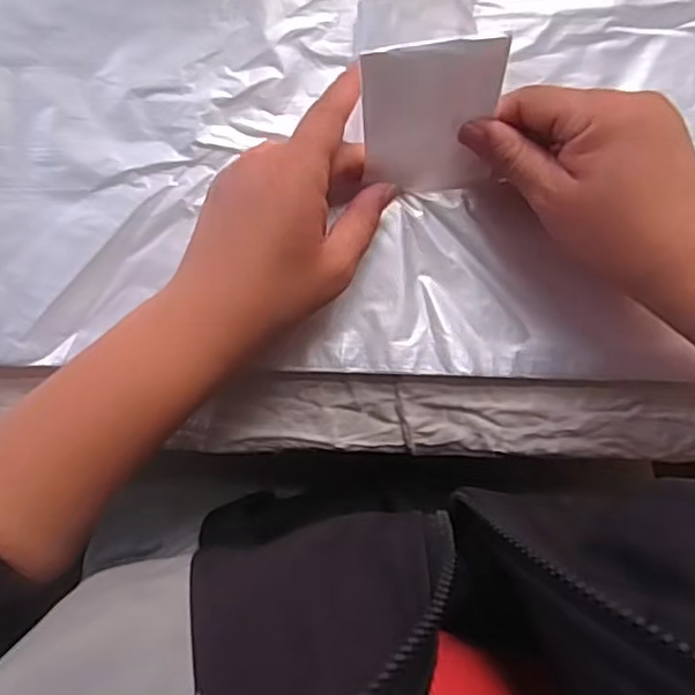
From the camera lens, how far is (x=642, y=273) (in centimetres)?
27.6

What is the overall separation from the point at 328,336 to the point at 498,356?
0.079 m

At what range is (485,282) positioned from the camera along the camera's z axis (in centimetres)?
33.2

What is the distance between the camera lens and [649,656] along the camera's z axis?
18.0 centimetres

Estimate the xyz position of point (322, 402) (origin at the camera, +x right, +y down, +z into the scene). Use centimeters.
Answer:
(-1.5, 2.2, 34.0)

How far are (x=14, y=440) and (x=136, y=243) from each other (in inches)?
4.30

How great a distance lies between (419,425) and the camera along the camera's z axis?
1.129 feet

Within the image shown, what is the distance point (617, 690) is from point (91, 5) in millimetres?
344

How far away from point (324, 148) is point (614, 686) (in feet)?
0.638

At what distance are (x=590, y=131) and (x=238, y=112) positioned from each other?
0.160 m

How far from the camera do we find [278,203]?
10.21 inches

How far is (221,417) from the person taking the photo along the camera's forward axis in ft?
1.107

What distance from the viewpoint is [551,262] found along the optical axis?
1.104 feet

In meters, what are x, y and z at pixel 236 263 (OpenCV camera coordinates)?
(-0.047, -0.037, 0.266)

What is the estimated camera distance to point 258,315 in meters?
0.270

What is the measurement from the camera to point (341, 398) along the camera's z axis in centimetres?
34.0

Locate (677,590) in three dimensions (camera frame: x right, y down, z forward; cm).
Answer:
(7.9, 5.6, 19.2)
